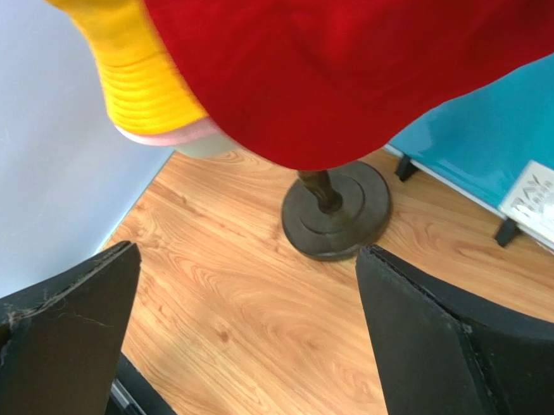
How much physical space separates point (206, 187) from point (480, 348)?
0.68m

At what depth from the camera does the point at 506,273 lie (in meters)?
0.46

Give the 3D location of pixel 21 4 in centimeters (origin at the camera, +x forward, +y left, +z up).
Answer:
(60.0, 39.8, 31.7)

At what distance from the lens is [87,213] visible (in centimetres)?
79.9

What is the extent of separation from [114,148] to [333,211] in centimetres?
48.0

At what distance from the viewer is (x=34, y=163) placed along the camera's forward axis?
69.0cm

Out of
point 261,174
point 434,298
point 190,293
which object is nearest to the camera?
point 434,298

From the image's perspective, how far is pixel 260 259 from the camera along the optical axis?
0.60m

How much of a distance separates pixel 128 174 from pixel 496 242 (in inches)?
26.55

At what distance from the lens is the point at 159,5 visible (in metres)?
0.17

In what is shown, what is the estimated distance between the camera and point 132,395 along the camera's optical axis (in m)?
0.57

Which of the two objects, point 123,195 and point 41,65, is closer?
point 41,65

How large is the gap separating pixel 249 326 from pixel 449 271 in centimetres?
26.0

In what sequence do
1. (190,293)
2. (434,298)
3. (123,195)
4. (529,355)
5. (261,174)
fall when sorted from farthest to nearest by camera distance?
1. (123,195)
2. (261,174)
3. (190,293)
4. (434,298)
5. (529,355)

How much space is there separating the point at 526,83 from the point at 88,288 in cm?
45.5

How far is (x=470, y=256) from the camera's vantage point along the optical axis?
1.583ft

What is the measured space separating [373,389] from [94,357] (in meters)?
0.41

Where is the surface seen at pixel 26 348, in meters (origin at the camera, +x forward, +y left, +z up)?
(0.075, 0.049, -0.027)

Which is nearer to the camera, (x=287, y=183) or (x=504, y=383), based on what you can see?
(x=504, y=383)

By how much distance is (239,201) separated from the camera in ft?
2.22

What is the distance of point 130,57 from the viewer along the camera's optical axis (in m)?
0.25

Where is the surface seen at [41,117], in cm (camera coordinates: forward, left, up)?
(67.4, 40.9, 15.7)
